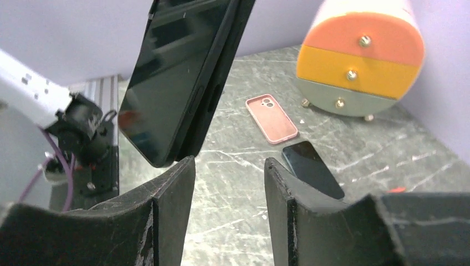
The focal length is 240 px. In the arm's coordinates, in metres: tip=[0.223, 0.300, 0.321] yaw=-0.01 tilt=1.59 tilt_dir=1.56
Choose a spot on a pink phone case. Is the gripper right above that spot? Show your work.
Pink phone case: pixel (278, 127)
Going straight down, the gripper lands: below the image
Offset right in the image: about 0.098 m
Offset up in the image: about 0.303 m
Image right, in the arm's axes = (cos(yaw), sin(yaw)) = (cos(-0.01), sin(-0.01)) = (1.000, -0.010)
Image up, in the arm's axes = (-sin(yaw), cos(yaw)) = (0.010, 1.000)
Move = offset right * image right + offset up * image up = 0.098 * (1.000, -0.010) + 0.303 * (0.010, 1.000) = (0.101, 0.302) m
Target = tip + move = (0.223, 0.300) + (0.101, 0.302) = (0.324, 0.602) m
Length of the move = sqrt(0.101^2 + 0.302^2) = 0.318 m
Lined up (within 0.02 m)? 0.318 >= 0.02, so no
